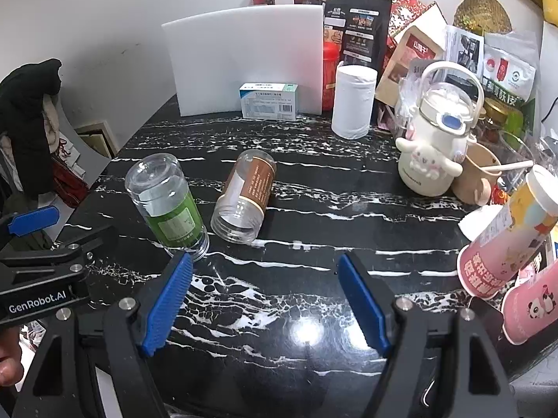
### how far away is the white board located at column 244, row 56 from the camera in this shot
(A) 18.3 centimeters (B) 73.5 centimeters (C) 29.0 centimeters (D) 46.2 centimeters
(D)

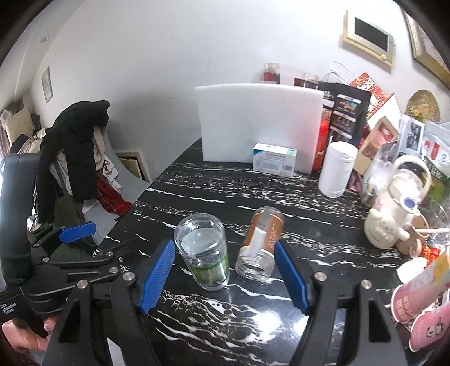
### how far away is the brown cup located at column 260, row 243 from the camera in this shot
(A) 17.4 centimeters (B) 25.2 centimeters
(B)

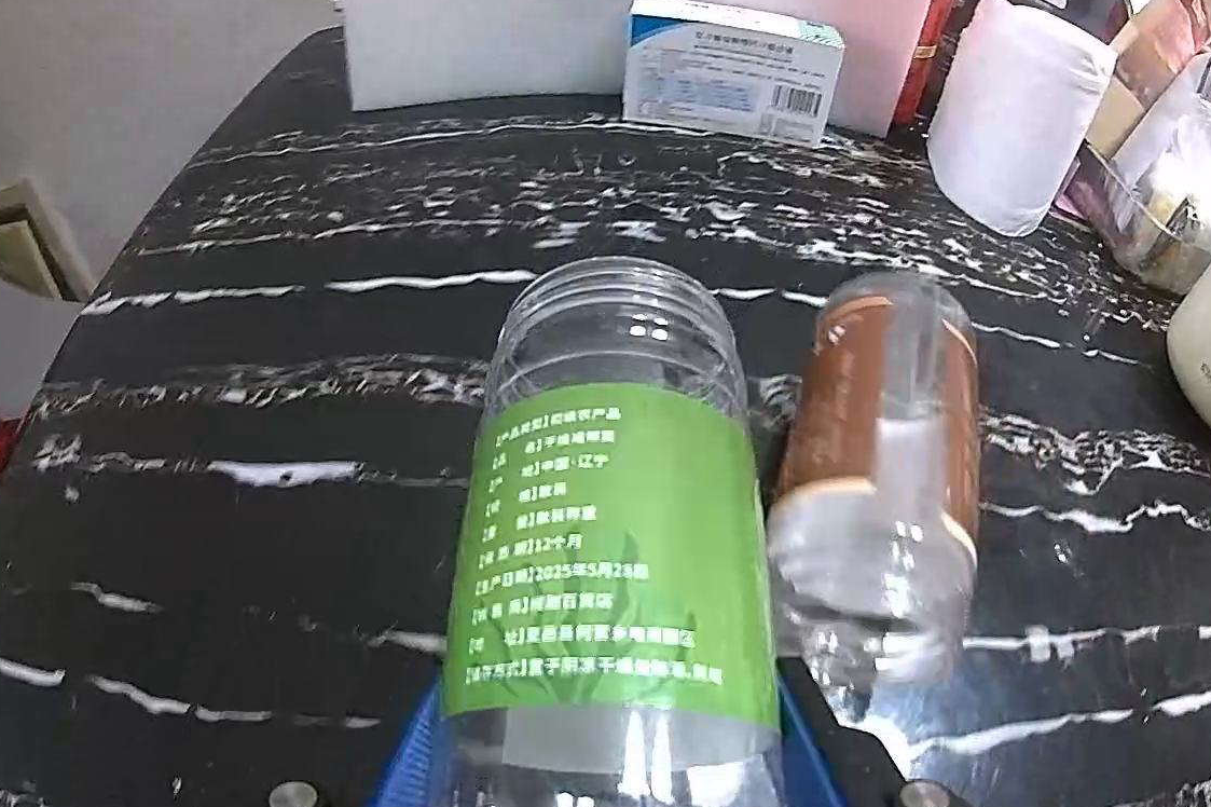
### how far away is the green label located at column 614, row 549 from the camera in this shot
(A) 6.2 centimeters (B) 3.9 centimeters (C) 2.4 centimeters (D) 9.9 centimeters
(D)

